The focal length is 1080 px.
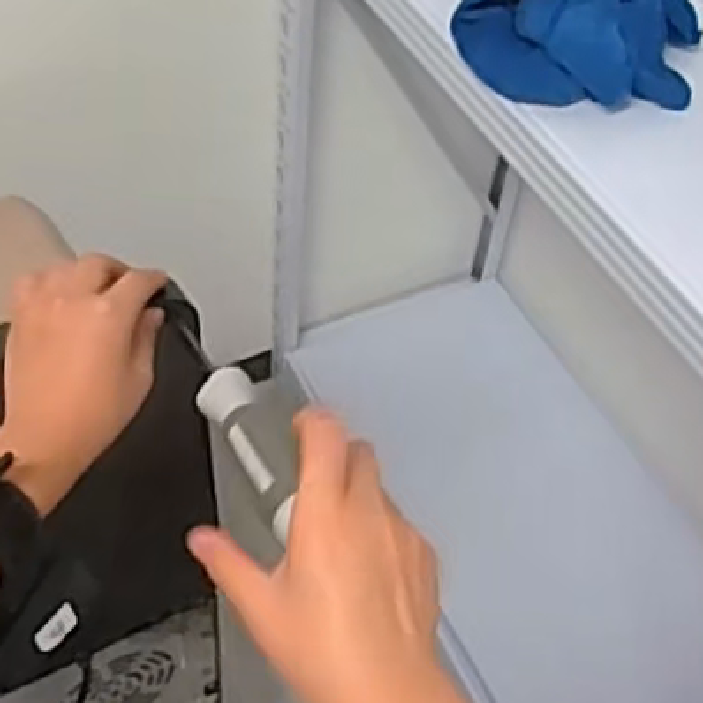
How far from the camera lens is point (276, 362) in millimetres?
1845

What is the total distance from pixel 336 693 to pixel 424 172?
1371 millimetres

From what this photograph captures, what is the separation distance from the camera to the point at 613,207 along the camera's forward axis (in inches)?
44.88

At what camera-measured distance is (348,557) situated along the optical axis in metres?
0.410

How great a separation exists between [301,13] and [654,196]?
48.0cm

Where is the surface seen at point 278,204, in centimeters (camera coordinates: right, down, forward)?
(-10.6, -21.3, 155.0)

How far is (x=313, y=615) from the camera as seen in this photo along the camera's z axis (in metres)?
0.407

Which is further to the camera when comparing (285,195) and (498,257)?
(498,257)

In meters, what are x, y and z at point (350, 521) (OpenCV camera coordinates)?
(0.000, 0.065, 0.415)

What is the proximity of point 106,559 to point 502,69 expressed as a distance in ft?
1.706

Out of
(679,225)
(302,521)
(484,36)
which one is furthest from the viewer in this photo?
(679,225)

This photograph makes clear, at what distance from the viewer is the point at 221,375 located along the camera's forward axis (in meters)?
0.513

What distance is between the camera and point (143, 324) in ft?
1.911

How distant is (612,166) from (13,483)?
2.732 feet

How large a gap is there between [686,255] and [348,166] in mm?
660

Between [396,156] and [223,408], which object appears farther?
[396,156]

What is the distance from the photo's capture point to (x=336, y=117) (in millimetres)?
1538

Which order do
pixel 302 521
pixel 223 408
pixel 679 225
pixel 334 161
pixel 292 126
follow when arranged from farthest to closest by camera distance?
pixel 334 161 > pixel 292 126 > pixel 679 225 > pixel 223 408 > pixel 302 521

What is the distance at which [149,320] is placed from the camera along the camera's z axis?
585mm

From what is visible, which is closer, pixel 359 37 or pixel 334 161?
pixel 359 37

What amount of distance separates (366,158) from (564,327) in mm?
439

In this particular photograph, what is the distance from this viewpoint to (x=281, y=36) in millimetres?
1337

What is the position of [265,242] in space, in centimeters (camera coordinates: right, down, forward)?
(-12.9, -16.4, 162.0)
